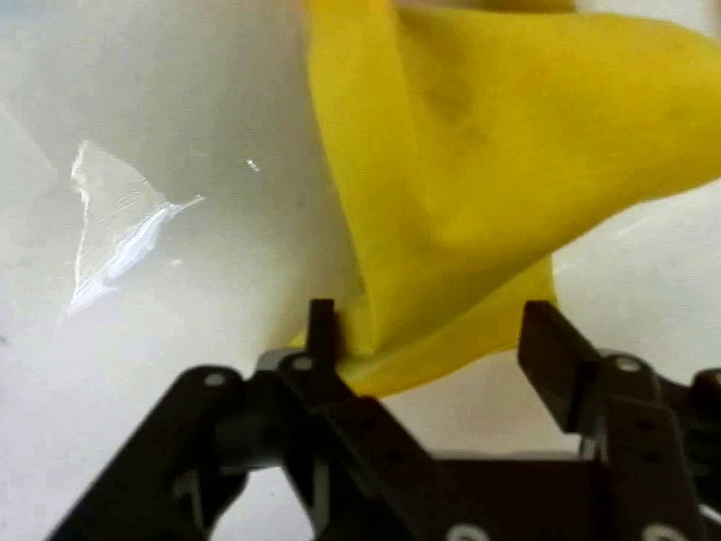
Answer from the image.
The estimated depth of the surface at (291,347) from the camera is 19.2 cm.
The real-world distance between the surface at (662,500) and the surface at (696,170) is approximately 8.6 cm.
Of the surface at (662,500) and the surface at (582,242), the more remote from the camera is the surface at (582,242).
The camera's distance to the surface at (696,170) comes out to 13.3 cm.
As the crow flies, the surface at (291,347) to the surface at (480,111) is 10.6 cm.
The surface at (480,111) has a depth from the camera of 12.2 cm.
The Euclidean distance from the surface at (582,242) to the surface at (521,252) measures 10.9 cm.
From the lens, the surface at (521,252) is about 12.8 cm away.
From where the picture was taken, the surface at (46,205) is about 15.3 cm away.
